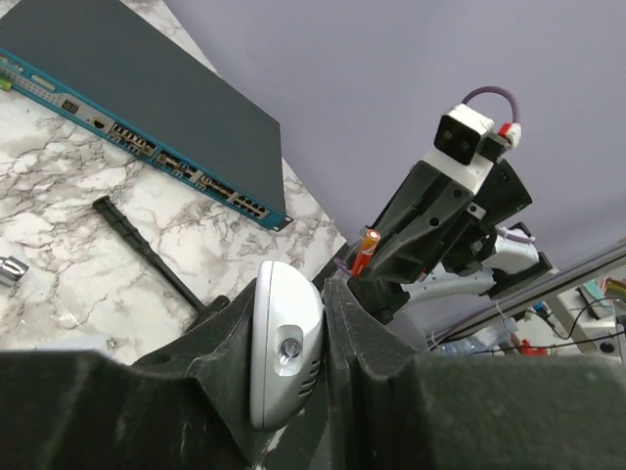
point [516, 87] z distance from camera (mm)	694
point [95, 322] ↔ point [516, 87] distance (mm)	759
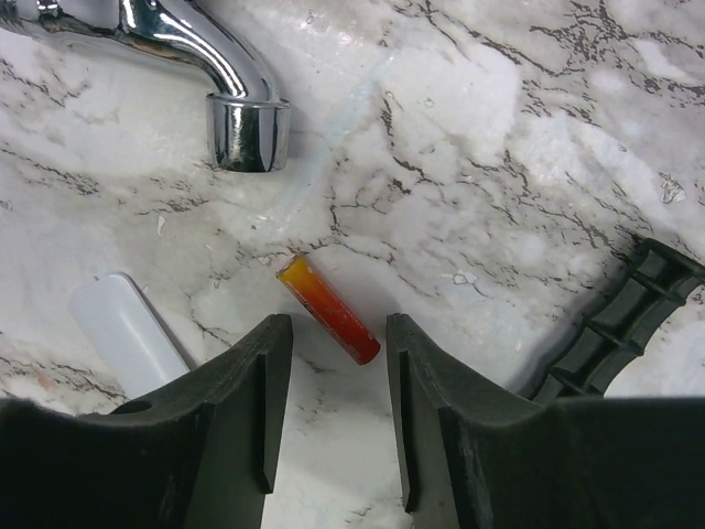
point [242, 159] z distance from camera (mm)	114
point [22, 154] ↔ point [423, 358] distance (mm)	139
